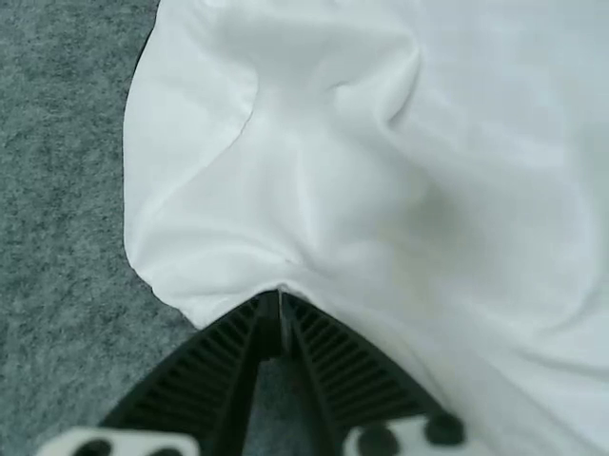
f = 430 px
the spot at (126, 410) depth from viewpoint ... 8.5 centimeters
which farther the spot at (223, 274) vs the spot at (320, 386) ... the spot at (223, 274)
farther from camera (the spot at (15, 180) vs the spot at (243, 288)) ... the spot at (15, 180)
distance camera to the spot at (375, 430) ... 7.6 centimeters
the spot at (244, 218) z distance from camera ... 15.6 centimeters
